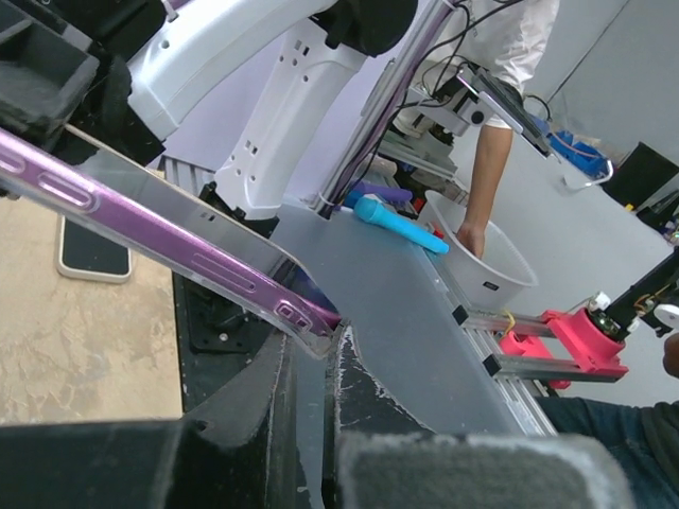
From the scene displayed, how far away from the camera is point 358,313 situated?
2.308ft

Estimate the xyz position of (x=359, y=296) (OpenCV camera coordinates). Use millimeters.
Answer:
(32, 68, 744)

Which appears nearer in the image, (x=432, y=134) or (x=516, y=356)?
(x=516, y=356)

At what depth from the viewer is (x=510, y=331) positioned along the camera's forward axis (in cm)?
86.7

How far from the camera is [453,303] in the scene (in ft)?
2.92

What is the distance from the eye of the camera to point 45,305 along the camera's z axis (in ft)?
1.48

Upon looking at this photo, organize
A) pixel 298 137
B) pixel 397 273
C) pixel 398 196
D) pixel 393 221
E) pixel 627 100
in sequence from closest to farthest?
1. pixel 298 137
2. pixel 397 273
3. pixel 393 221
4. pixel 398 196
5. pixel 627 100

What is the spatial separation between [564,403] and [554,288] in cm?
159.1

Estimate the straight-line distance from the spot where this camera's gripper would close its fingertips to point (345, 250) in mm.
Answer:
681

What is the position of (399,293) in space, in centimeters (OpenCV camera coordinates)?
(10.6, 6.9, 81.2)

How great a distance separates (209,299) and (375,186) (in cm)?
58.9

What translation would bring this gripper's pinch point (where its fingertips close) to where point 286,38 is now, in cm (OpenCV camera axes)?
(-3.9, -21.7, 25.6)

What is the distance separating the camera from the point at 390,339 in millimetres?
695

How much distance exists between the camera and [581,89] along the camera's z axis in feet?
9.29

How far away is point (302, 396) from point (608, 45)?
3.35m

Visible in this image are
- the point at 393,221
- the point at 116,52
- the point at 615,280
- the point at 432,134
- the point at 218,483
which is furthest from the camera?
the point at 615,280

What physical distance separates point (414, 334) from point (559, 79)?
9.293ft

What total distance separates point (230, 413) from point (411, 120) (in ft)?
4.78

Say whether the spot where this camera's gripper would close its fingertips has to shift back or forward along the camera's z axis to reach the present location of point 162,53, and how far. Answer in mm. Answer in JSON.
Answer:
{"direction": "forward", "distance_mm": 143}

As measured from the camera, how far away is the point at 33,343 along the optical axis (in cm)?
41.9

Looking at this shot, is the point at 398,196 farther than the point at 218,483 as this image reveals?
Yes

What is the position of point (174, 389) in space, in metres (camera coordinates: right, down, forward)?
(-0.167, 0.137, 0.457)

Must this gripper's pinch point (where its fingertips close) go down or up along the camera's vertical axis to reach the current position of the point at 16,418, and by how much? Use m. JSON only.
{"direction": "down", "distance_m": 0.107}

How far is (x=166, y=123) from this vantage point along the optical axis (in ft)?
1.04

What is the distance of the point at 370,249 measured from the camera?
885mm

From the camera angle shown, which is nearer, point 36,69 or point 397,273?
point 36,69

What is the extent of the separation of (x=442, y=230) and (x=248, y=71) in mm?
595
